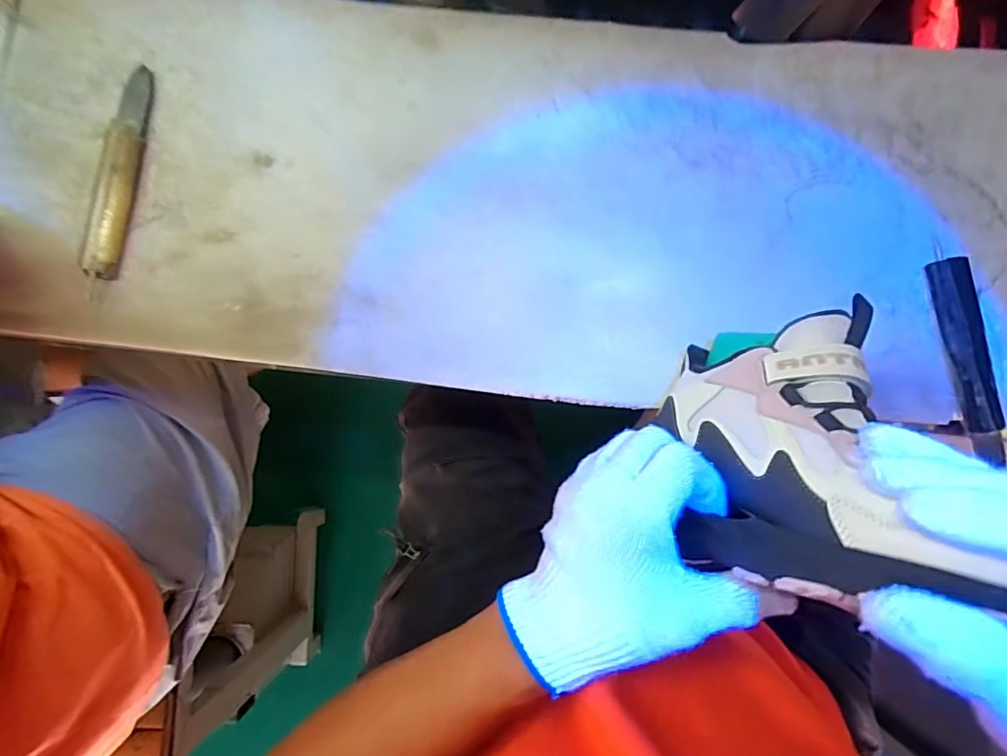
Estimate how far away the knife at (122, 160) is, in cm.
39.8
